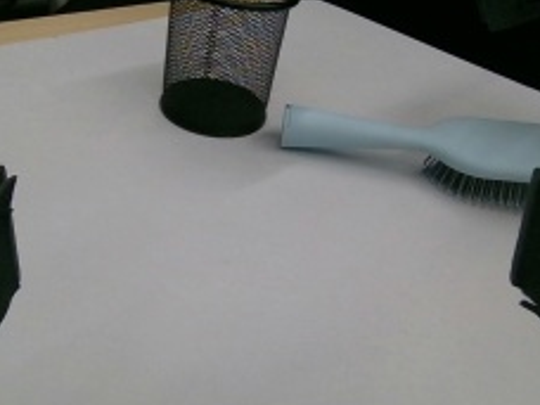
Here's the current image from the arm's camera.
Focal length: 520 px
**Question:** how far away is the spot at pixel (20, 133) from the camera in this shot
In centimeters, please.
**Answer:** Roughly 32cm.

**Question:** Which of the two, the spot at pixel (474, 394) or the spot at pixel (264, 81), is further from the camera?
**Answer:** The spot at pixel (264, 81).

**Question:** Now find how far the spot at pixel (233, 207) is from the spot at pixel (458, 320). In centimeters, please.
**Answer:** Roughly 14cm.

